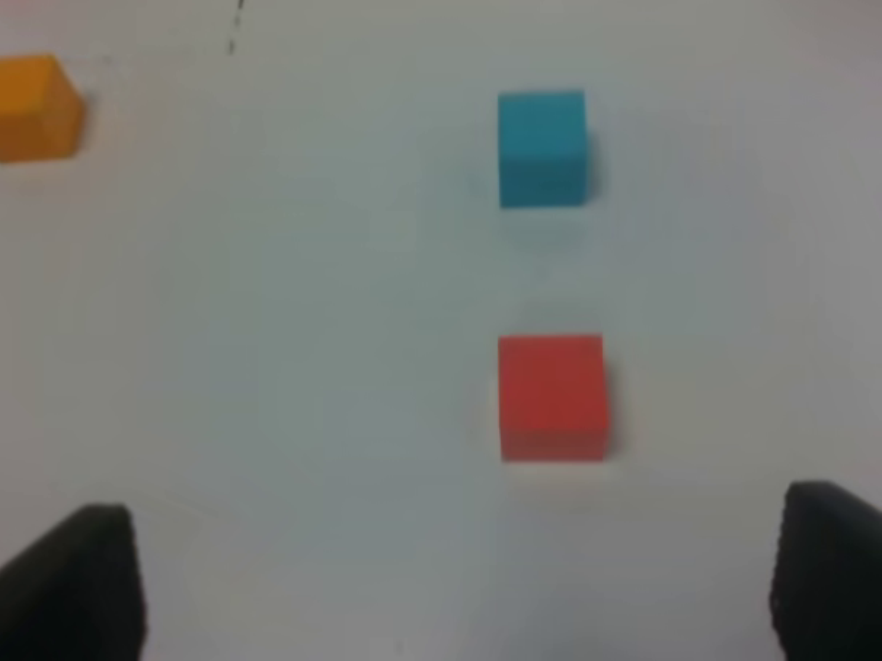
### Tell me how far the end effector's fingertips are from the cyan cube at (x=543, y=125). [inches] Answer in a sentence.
Distance is 12.2 inches.

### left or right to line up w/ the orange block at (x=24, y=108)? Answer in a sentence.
That's left.

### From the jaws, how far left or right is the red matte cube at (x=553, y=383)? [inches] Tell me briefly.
Something like 2.1 inches to the right.

